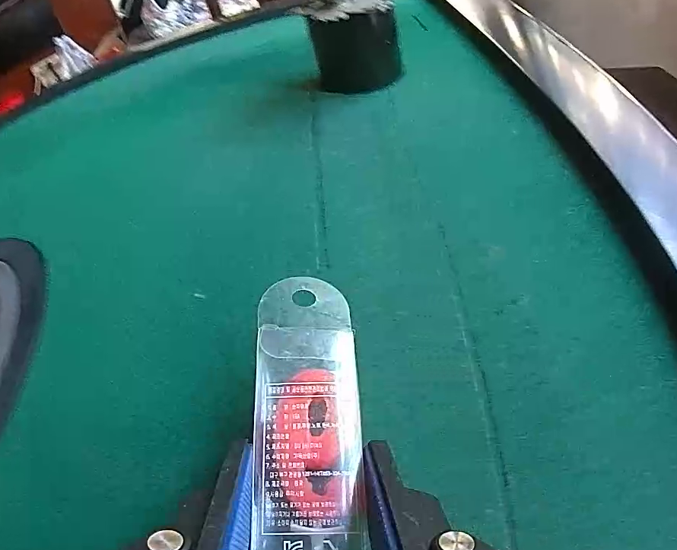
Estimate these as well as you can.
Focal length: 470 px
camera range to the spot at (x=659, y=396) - 12.8cm
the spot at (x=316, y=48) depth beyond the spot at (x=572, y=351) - 13.5cm
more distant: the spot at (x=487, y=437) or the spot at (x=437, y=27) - The spot at (x=437, y=27)
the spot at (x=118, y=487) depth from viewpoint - 14.2cm
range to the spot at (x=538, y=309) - 16.1cm
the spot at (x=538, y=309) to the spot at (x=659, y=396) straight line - 5.6cm
